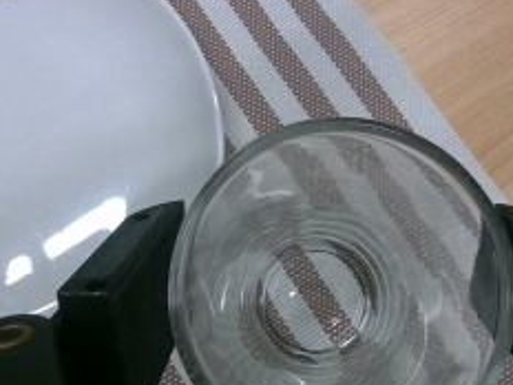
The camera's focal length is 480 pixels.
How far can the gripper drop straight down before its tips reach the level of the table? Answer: around 9 cm
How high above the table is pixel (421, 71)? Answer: around 0 cm
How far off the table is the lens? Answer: around 20 cm
